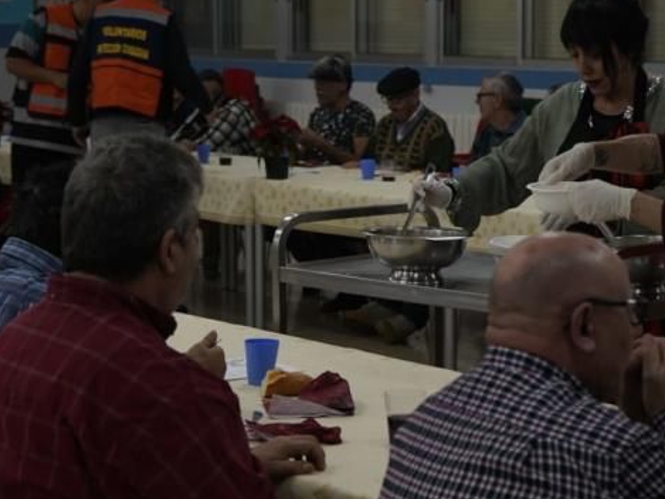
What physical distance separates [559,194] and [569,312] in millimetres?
1653

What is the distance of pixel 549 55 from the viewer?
10.1m

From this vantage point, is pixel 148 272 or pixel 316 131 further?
pixel 316 131

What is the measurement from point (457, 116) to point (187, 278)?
8.09 metres

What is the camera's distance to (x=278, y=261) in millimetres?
4781

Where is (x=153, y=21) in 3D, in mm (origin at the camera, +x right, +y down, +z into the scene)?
(-793, -1014, 7706)

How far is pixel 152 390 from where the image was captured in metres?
2.31

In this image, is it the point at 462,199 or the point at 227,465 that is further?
the point at 462,199

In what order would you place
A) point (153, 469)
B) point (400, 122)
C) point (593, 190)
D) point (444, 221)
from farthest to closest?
point (400, 122) → point (444, 221) → point (593, 190) → point (153, 469)

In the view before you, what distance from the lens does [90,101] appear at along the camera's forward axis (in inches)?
311

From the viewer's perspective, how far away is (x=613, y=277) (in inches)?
82.6

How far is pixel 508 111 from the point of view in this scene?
7.93 meters

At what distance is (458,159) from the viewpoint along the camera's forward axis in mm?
9211

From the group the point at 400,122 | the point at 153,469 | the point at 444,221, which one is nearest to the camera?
the point at 153,469

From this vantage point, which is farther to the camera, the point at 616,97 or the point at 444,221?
the point at 444,221

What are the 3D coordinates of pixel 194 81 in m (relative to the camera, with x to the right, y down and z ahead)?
(-0.62, -0.75, 7.75)

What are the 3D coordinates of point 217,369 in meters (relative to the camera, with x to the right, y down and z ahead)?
(-0.19, 0.20, 2.92)

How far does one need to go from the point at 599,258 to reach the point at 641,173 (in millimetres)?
1697

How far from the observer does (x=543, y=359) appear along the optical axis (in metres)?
2.07

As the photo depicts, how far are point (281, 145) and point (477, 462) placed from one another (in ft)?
19.4

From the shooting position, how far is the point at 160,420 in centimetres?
230

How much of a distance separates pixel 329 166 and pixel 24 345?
5536 millimetres

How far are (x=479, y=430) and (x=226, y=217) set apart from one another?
5.39 m
